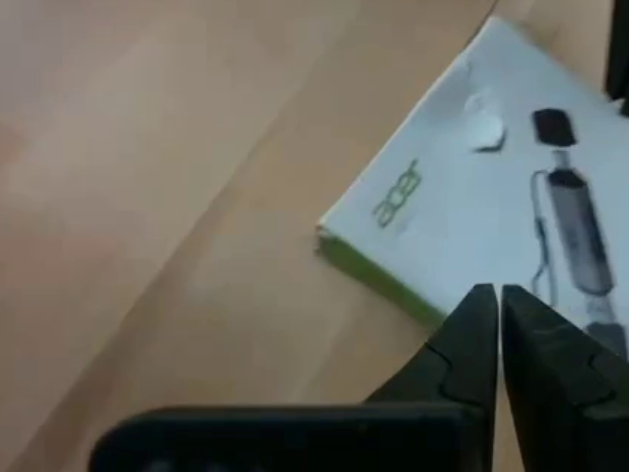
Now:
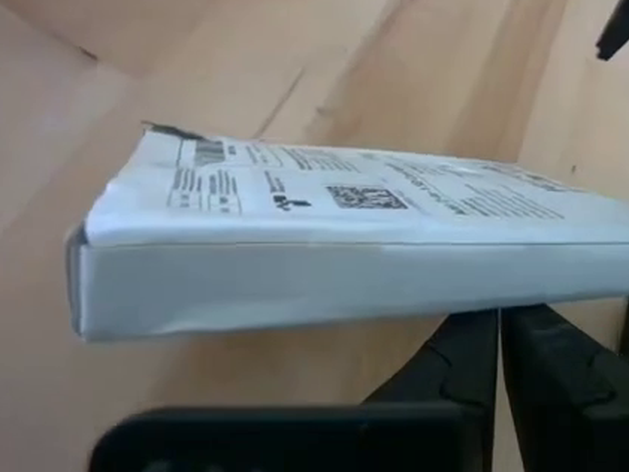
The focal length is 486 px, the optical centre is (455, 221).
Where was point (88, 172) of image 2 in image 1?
[338, 62]
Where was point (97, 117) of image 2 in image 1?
[344, 17]
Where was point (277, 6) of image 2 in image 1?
out of view
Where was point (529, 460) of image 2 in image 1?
on the gripper
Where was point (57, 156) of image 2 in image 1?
[315, 47]
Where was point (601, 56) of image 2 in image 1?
moved
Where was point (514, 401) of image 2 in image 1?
on the gripper
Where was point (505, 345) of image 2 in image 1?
on the gripper
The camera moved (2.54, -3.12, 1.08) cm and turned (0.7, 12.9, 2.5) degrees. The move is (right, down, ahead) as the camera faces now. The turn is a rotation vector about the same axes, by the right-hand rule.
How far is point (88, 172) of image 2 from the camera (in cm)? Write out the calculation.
In image 1: (338, 62)
Lens distortion: small
Corrected for the turn = (338, 62) rotated by (-0.7, -12.9, -2.5) degrees = (207, 63)
Parallax in x = 207 − 88 = 119 px
Pixels from centre = 207 − 455 = -248 px
Depth = (focal length × move right − pixels from centre × move ahead) ÷ parallax = (486 × 2.54 − (-248) × 1.08) ÷ 119 = (1234.44 − (-267.84)) ÷ 119 = 1502.28 ÷ 119 = 12.6 cm
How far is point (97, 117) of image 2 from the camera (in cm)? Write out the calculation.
In image 1: (344, 17)
Lens distortion: small
Corrected for the turn = (344, 17) rotated by (-0.7, -12.9, -2.5) degrees = (212, 15)
Parallax in x = 212 − 97 = 115 px
Pixels from centre = 212 − 455 = -243 px
Depth = (focal length × move right − pixels from centre × move ahead) ÷ parallax = (486 × 2.54 − (-243) × 1.08) ÷ 115 = (1234.44 − (-262.44)) ÷ 115 = 1496.88 ÷ 115 = 13.0 cm
